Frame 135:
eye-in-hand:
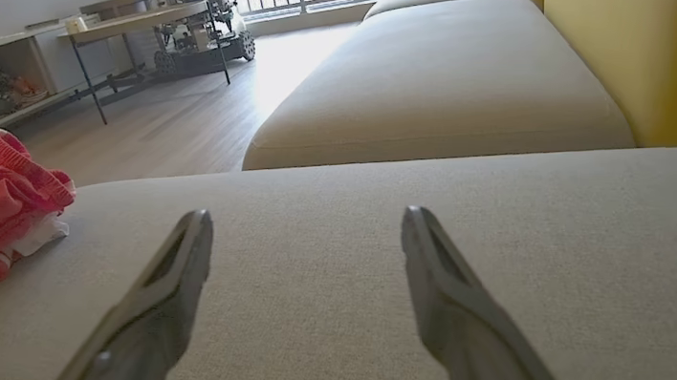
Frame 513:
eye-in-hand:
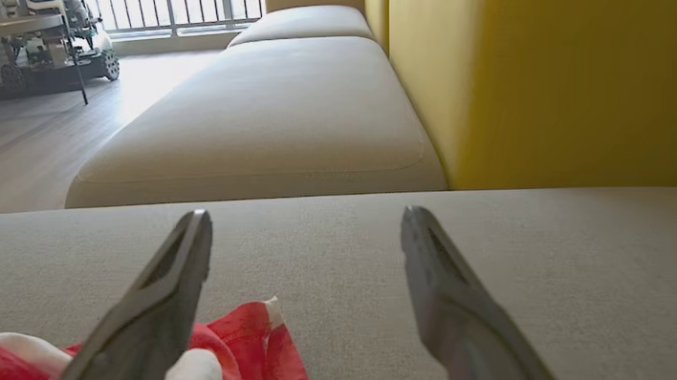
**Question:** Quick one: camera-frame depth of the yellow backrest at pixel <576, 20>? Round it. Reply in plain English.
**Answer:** The yellow backrest at pixel <576, 20> has a depth from the camera of 2 ft.

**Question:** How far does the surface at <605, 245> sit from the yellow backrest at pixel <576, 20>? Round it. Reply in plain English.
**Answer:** The direct distance between the yellow backrest at pixel <576, 20> and the surface at <605, 245> works out to 1 ft.

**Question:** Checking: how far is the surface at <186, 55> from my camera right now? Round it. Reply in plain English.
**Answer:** The depth of the surface at <186, 55> is 12 ft.

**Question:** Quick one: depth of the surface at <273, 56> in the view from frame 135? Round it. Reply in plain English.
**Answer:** The surface at <273, 56> in the view from frame 135 appears at a camera distance of 11 ft.

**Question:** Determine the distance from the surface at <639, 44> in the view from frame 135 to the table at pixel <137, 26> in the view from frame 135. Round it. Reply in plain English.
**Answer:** Measured point to point, the surface at <639, 44> in the view from frame 135 and the table at pixel <137, 26> in the view from frame 135 are 7 ft apart.

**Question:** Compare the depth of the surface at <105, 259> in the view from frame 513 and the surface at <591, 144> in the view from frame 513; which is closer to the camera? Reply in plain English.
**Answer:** Between the surface at <591, 144> in the view from frame 513 and the surface at <105, 259> in the view from frame 513, the nearer to the camera turns out to be the surface at <105, 259> in the view from frame 513.

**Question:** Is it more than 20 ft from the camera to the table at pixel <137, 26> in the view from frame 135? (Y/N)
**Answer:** N.

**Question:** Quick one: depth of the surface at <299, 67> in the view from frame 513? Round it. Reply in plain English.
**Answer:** From where the picture was taken, the surface at <299, 67> in the view from frame 513 is about 4 ft away.

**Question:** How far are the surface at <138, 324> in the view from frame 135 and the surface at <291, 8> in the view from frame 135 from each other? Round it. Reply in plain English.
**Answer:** Going straight from the surface at <138, 324> in the view from frame 135 to the surface at <291, 8> in the view from frame 135 covers 15 ft.

